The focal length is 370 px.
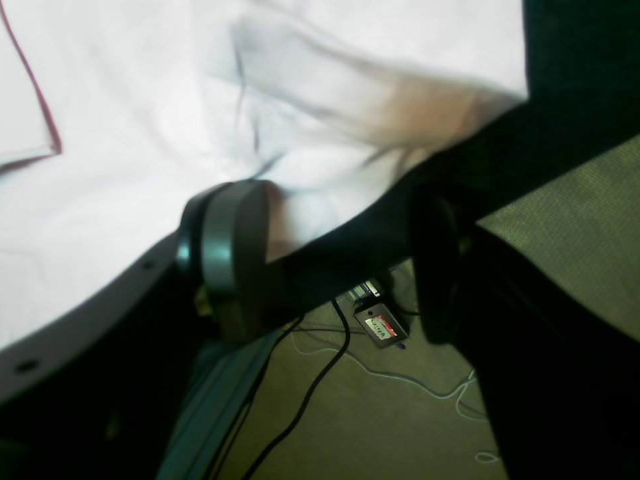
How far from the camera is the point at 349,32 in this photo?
0.302 feet

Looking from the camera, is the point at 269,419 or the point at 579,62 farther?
the point at 269,419

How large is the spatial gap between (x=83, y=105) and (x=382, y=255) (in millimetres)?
112

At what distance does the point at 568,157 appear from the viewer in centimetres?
9.9

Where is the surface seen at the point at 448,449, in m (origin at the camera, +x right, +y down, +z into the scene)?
(0.425, 0.691, 1.186)

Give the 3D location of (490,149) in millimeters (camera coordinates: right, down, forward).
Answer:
(49, -26, 102)

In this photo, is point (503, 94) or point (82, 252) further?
point (82, 252)

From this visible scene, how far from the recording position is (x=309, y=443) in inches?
52.25

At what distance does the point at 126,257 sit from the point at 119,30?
0.257 feet

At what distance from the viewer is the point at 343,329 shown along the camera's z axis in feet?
3.522

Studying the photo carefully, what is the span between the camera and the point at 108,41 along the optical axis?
11.3 cm

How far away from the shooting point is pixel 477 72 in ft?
0.308

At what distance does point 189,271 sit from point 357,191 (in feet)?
0.159

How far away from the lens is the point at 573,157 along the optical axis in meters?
0.099

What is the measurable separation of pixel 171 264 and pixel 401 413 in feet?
4.129

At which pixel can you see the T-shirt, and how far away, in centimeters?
(107, 167), 13.0 centimeters

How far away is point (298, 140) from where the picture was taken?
98 millimetres

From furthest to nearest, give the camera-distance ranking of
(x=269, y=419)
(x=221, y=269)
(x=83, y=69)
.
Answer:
(x=269, y=419)
(x=83, y=69)
(x=221, y=269)
